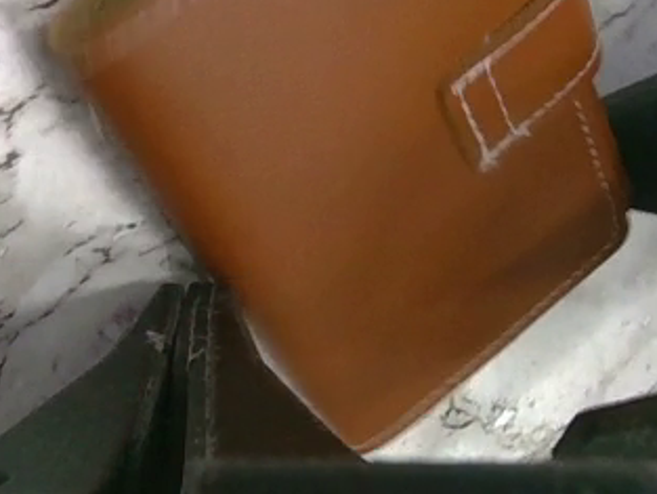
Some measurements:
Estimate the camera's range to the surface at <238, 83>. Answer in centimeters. 12.4 cm
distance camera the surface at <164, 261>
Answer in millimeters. 147 mm
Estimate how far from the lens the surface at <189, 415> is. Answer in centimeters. 9.1 cm
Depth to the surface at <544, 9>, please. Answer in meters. 0.149 m
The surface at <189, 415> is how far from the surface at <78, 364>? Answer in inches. 2.3 in
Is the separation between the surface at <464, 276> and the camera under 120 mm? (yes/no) no
